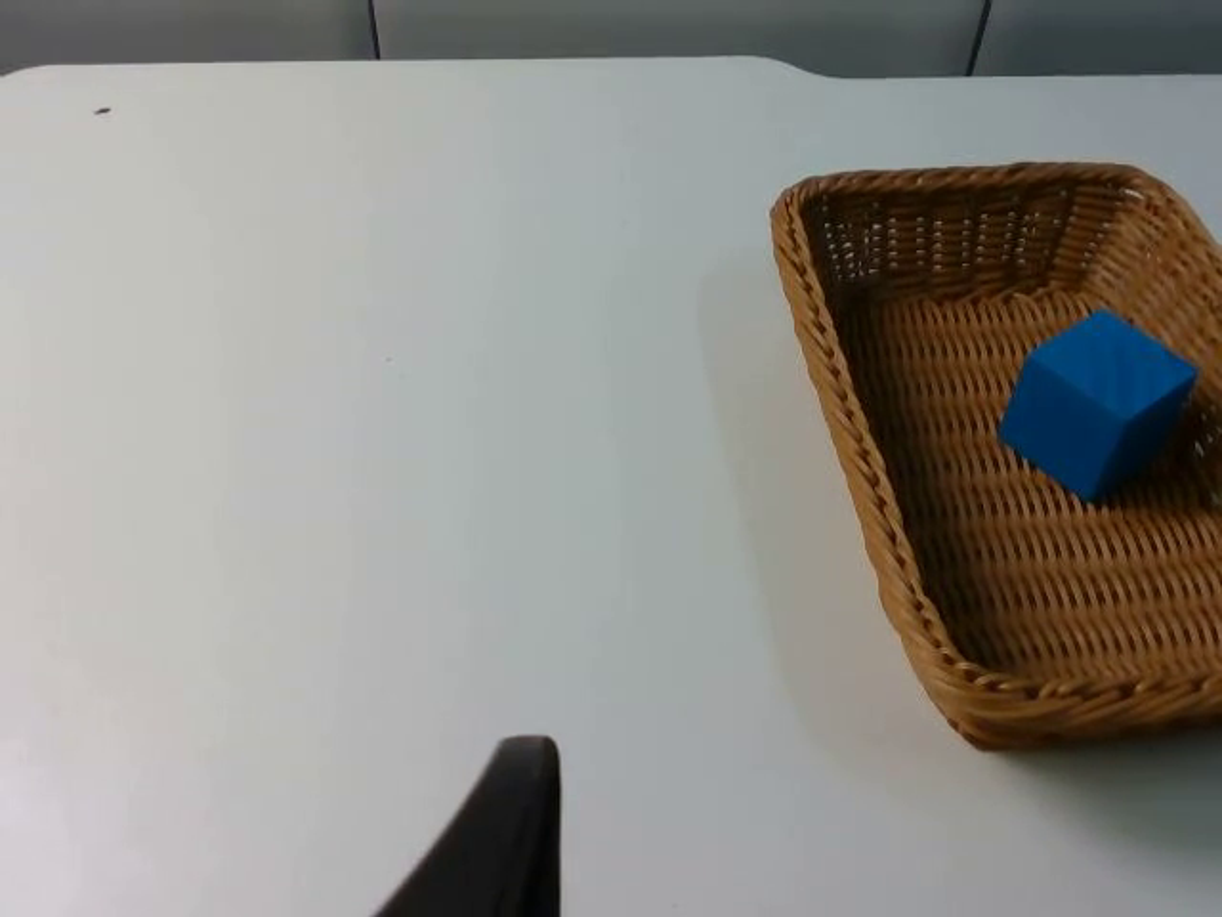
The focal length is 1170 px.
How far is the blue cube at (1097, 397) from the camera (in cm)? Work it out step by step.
True span ≈ 6.9 cm
Endpoints: (1045, 473), (1142, 333)
Span in pixels = √((1142 − 1045)² + (473 − 333)²) = 170 px
Depth = focal length × true span / span in pixels = 1170 × 6.9 / 170 = 47.5 cm
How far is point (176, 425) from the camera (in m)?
0.535
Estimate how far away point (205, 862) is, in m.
0.402
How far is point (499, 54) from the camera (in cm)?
80.5
